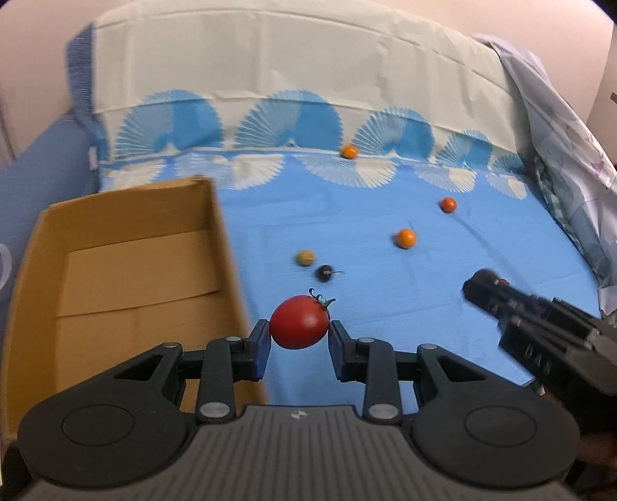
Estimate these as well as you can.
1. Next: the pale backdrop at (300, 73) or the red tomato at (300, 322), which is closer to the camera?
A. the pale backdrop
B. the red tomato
B. the red tomato
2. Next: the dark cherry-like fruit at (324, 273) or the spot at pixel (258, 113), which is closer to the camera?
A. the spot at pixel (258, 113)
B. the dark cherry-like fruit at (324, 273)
B. the dark cherry-like fruit at (324, 273)
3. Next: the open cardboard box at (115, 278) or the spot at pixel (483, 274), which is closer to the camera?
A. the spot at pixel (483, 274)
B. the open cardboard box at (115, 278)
A. the spot at pixel (483, 274)
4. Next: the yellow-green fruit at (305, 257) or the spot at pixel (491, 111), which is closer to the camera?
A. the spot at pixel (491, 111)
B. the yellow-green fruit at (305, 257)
B. the yellow-green fruit at (305, 257)
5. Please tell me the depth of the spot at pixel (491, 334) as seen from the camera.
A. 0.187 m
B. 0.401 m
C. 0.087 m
B. 0.401 m
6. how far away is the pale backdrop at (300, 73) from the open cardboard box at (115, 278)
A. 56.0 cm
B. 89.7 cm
A. 56.0 cm
